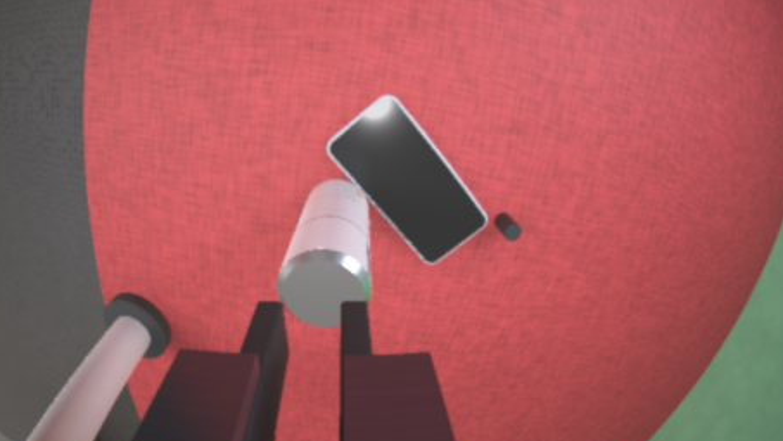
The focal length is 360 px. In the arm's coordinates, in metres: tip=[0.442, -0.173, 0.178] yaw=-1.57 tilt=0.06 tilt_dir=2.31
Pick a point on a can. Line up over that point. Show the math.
Can: at (327, 256)
Going straight down, the gripper lands at: (344, 157)
Offset right in the picture: about -0.003 m
Offset up in the picture: about -0.022 m
Picture right, in the arm's axes = (cos(yaw), sin(yaw)) = (cos(-1.57), sin(-1.57)) = (0.001, -1.000)
Picture up, in the arm's axes = (-sin(yaw), cos(yaw)) = (1.000, 0.001)
Move = offset right * picture right + offset up * picture up = -0.003 * (0.001, -1.000) + (-0.022) * (1.000, 0.001) = (-0.022, 0.003) m
Target = tip + move = (0.442, -0.173) + (-0.022, 0.003) = (0.420, -0.170) m
Length of the move = sqrt((-0.022)^2 + 0.003^2) = 0.022 m
Lined up before the move (within 0.02 m)? 0.022 >= 0.02, so no
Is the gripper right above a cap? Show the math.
Cap: at (507, 227)
Going straight down, the gripper lands at: (344, 157)
Offset right in the picture: about 0.140 m
Offset up in the picture: about -0.054 m
Picture right, in the arm's axes = (cos(yaw), sin(yaw)) = (cos(-1.57), sin(-1.57)) = (0.001, -1.000)
Picture up, in the arm's axes = (-sin(yaw), cos(yaw)) = (1.000, 0.001)
Move = offset right * picture right + offset up * picture up = 0.140 * (0.001, -1.000) + (-0.054) * (1.000, 0.001) = (-0.054, -0.140) m
Target = tip + move = (0.442, -0.173) + (-0.054, -0.140) = (0.388, -0.313) m
Length of the move = sqrt((-0.054)^2 + (-0.140)^2) = 0.150 m
Lined up (within 0.02 m)? 0.150 >= 0.02, so no
